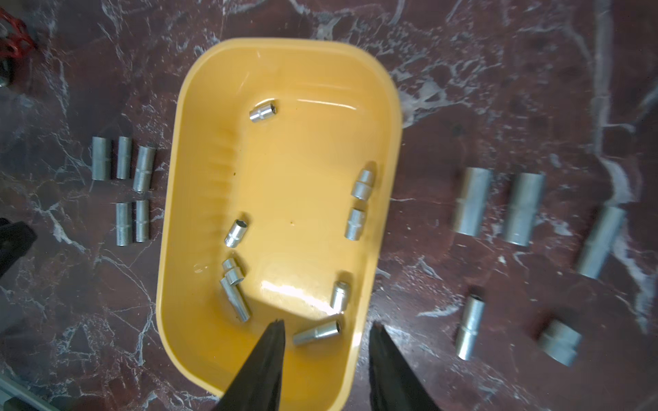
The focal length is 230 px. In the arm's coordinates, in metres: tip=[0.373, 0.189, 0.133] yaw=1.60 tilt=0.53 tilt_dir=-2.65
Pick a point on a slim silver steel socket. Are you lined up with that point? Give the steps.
Slim silver steel socket: at (327, 330)
Going straight down, the gripper lands at: (358, 264)
Error right in the picture ≈ -0.027 m
Error up in the picture ≈ -0.056 m
Picture right, in the arm's axes = (cos(yaw), sin(yaw)) = (cos(1.60), sin(1.60)) = (-0.029, 1.000)
Picture up, in the arm's axes = (-sin(yaw), cos(yaw)) = (-1.000, -0.029)
Move = error right · picture right + error up · picture up = -0.027 · (-0.029, 1.000) + (-0.056) · (-1.000, -0.029) = (0.057, -0.025) m
Goal = tip + move = (0.373, 0.189) + (0.057, -0.025) = (0.430, 0.164) m
Length of the move = √(0.057² + (-0.025)²) = 0.062 m
Lined up (within 0.02 m)? 0.062 ≥ 0.02, so no
